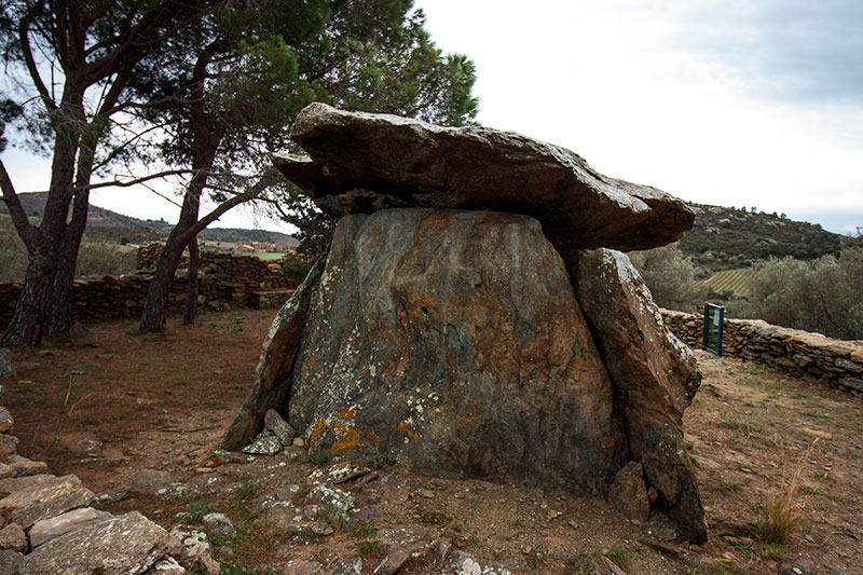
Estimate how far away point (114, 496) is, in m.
3.162
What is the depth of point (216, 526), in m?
2.814
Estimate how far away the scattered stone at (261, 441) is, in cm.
408.2
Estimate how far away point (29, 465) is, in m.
3.176
